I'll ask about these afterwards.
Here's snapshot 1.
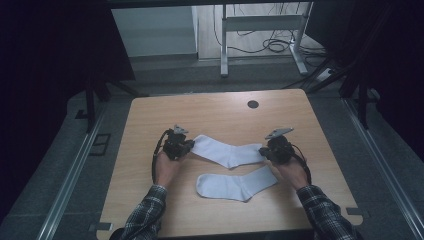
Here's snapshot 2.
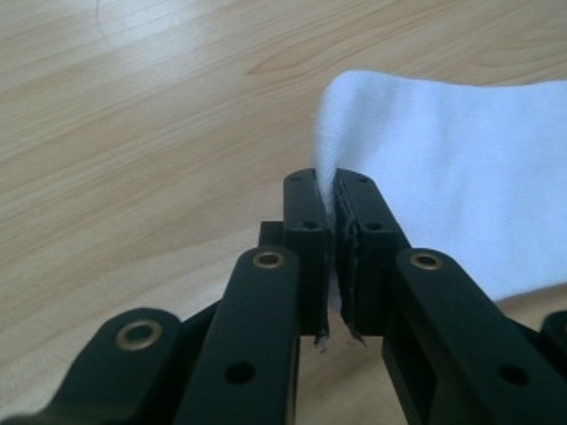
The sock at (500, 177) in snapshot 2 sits 0.147 m from the camera.
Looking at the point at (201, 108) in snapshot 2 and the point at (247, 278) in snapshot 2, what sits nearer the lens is the point at (247, 278) in snapshot 2.
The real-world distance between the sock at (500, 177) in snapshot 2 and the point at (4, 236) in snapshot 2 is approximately 0.186 m.
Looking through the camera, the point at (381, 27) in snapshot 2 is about 0.196 m away.
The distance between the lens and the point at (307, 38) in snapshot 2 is 0.191 m.
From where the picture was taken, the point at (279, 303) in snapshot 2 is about 0.066 m away.
